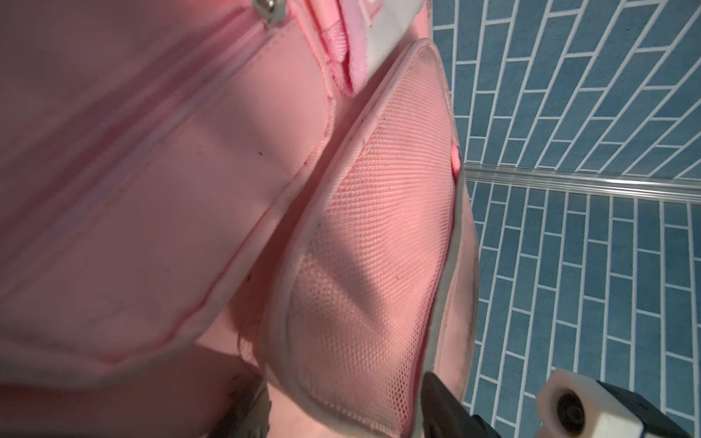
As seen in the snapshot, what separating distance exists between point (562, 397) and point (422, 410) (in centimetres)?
10.4

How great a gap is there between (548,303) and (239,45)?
2.399ft

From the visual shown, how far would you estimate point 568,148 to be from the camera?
587mm

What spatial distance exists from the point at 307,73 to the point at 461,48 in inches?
20.23

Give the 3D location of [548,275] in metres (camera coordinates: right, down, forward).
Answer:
(0.463, 0.127, 0.597)

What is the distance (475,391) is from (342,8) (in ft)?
2.252

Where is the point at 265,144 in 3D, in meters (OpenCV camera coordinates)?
(-0.027, -0.022, 0.080)

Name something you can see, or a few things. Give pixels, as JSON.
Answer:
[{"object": "mesh side pocket", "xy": [374, 246]}]

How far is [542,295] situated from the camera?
1.918 ft

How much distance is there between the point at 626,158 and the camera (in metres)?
0.562

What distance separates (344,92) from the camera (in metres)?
0.111

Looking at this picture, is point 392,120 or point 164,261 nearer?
point 164,261

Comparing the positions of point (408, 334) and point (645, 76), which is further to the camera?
point (645, 76)

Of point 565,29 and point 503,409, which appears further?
point 503,409

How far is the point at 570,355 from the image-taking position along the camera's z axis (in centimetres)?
52.5

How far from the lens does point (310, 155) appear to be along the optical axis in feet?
0.311

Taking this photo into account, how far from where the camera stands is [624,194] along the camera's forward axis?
609 mm

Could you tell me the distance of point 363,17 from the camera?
107mm
